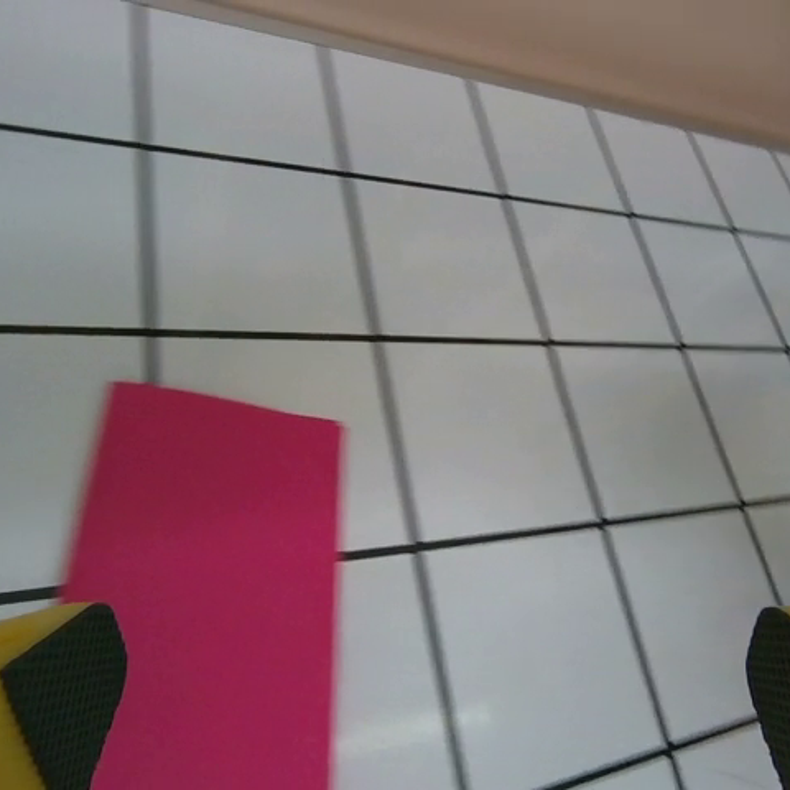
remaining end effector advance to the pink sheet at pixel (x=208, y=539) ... 12 cm.
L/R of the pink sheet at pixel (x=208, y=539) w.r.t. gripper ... Left.
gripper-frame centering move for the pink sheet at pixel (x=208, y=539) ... Left: 8 cm; down: 8 cm.
